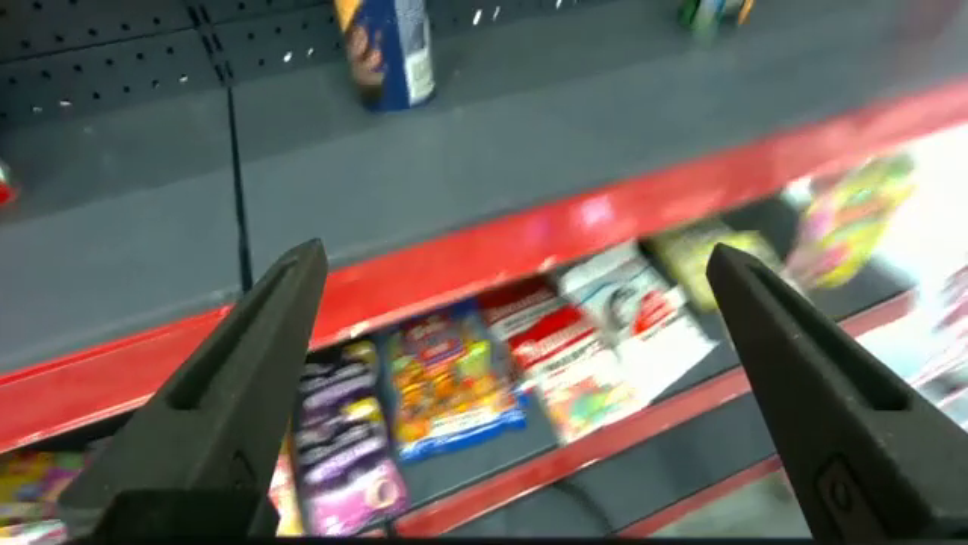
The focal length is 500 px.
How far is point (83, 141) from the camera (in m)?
0.40
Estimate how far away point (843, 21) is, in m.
0.46
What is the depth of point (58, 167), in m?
0.38
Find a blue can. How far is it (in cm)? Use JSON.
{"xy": [384, 24], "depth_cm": 34.2}
